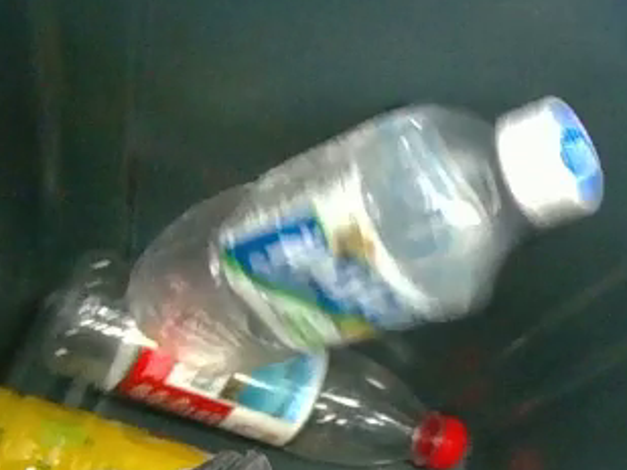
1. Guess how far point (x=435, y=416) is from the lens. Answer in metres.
about 0.484m
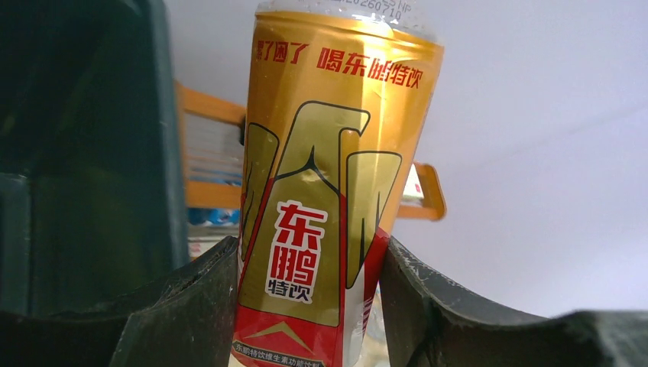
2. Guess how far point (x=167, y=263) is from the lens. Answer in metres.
about 0.185m
